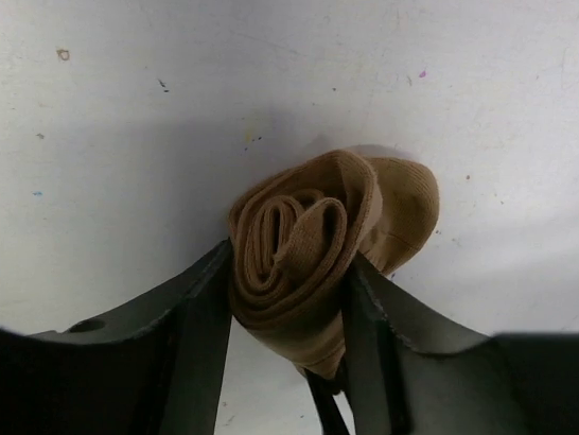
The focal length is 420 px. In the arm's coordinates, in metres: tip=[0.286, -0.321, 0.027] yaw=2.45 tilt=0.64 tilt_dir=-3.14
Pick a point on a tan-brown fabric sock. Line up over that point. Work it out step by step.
Tan-brown fabric sock: pixel (300, 226)
Going straight down, the gripper lands at: (288, 252)
Error right in the image ≈ -0.005 m (measured parallel to the ground, though from here the point appears right of the landing spot)
Error up in the image ≈ 0.022 m
Image right, in the arm's axes = (cos(yaw), sin(yaw)) = (cos(2.45), sin(2.45)) = (-0.770, 0.638)
Image up, in the arm's axes = (-sin(yaw), cos(yaw)) = (-0.638, -0.770)
Move = error right * image right + error up * image up = -0.005 * (-0.770, 0.638) + 0.022 * (-0.638, -0.770) = (-0.010, -0.020) m
Target = tip + move = (0.286, -0.321) + (-0.010, -0.020) = (0.276, -0.341) m
Distance to move = sqrt((-0.010)^2 + (-0.020)^2) = 0.022 m
Lined up before moving (within 0.02 m)? 0.022 >= 0.02, so no
